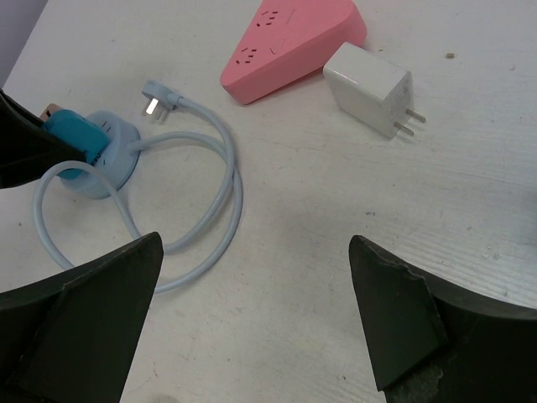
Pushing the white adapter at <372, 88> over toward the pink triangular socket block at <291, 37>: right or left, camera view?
Left
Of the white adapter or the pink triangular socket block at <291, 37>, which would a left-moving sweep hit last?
The pink triangular socket block
